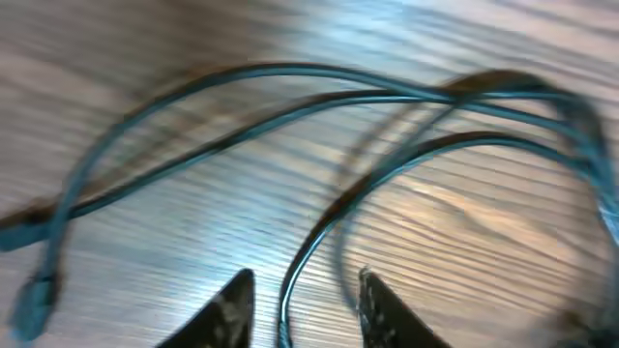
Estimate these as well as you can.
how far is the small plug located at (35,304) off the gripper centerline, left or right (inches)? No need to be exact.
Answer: left by 5 inches
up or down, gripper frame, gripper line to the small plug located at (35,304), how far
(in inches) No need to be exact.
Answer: down by 2 inches
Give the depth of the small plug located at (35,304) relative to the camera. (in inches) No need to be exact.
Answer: approx. 6 inches
